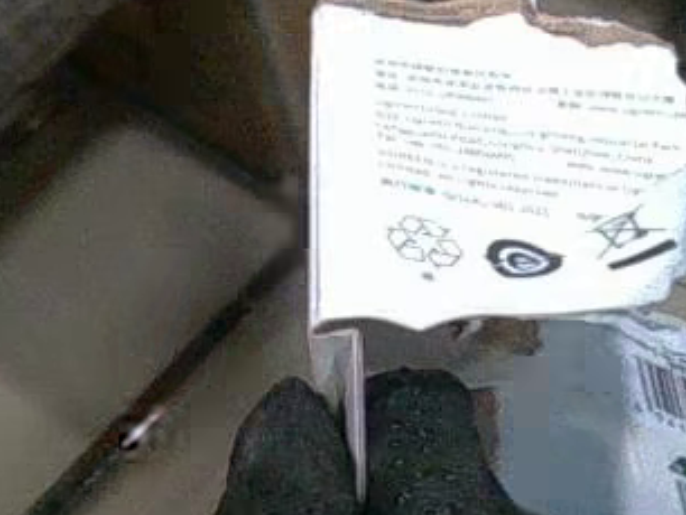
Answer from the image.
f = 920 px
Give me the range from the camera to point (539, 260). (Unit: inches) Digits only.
4.1
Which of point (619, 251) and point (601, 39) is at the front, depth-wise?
point (619, 251)
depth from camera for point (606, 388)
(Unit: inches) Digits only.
5.4
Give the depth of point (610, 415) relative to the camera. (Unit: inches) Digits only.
5.3
